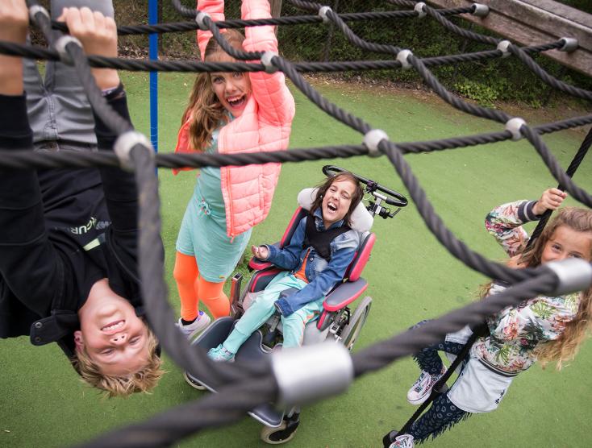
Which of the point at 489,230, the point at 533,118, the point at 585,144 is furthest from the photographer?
the point at 533,118

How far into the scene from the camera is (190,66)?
0.83 metres

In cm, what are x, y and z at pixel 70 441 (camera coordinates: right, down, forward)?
(-75, 72, 141)

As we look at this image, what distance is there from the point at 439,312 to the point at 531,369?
47 cm

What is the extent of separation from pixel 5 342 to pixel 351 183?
1.45m

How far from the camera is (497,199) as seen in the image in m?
3.23

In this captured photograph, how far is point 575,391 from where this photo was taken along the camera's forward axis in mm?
1927

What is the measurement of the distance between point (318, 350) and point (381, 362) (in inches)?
3.0

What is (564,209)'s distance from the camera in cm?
122

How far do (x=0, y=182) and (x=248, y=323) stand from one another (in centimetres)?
94

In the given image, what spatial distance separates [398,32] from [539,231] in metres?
5.04

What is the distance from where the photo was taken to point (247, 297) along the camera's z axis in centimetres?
162

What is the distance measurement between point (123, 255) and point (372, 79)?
459cm

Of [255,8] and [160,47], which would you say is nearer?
[255,8]

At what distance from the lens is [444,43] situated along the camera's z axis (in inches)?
224

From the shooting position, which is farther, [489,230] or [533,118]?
[533,118]

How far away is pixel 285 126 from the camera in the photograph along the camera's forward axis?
1.35m

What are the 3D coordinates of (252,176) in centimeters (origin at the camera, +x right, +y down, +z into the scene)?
(-14, -15, 133)

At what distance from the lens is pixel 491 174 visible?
3561 mm

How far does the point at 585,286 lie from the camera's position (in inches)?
19.8

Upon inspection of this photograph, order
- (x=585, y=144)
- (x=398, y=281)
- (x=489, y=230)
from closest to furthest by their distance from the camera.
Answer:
(x=585, y=144), (x=489, y=230), (x=398, y=281)

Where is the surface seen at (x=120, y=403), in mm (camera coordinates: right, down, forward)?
(-629, 644, 1532)
